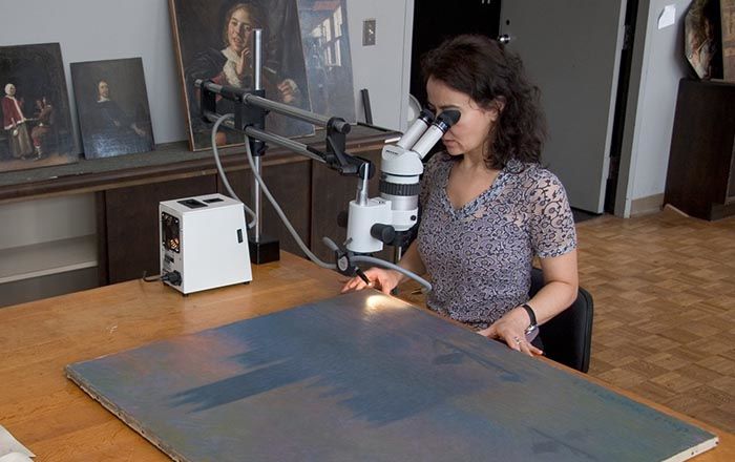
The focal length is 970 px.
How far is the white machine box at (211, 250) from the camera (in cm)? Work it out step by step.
Endpoints: (205, 194), (205, 290)
Actual size ≈ 20.7 cm
Size in pixels = 290 − 194 = 96 px
Depth = focal length × actual size ÷ size in pixels = 970 × 20.7 ÷ 96 = 209.2 cm
